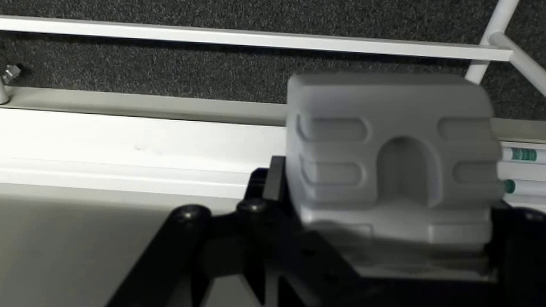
- Find which of pixel (339, 14) and pixel (394, 213) lies farther from the camera.
- pixel (339, 14)
- Do you think pixel (331, 274) or pixel (258, 72) is closer to the camera?
- pixel (331, 274)
- How far into the scene is pixel (45, 292), counting from the camera?
- 69.0 centimetres
